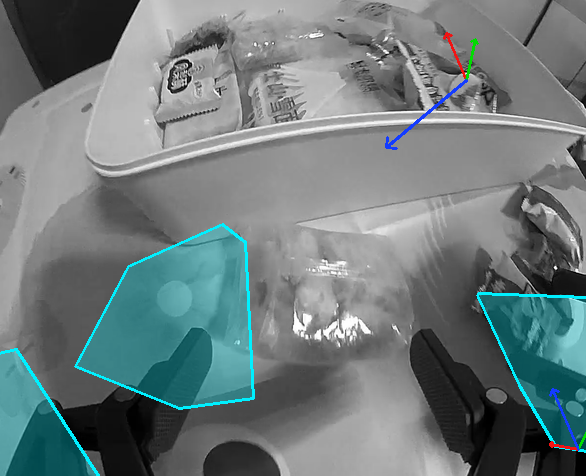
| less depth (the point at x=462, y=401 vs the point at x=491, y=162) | the point at x=462, y=401 |
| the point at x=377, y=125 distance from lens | 10.2 centimeters |
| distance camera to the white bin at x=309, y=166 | 12.0 centimeters |
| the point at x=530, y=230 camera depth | 17.7 centimeters |
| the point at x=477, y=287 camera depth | 16.5 centimeters |
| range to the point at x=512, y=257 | 16.5 centimeters |
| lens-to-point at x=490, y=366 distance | 14.3 centimeters |
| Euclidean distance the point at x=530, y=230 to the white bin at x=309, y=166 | 18.3 centimeters |
